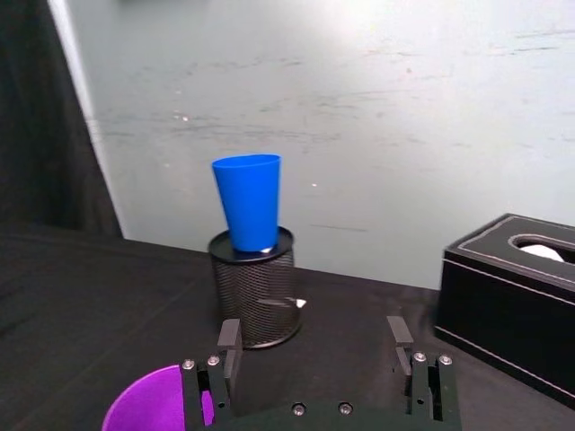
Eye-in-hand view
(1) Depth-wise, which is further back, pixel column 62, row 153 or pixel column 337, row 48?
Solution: Pixel column 62, row 153.
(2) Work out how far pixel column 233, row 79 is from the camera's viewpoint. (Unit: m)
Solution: 0.736 meters.
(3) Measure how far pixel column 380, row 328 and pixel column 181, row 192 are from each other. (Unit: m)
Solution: 0.693 meters.
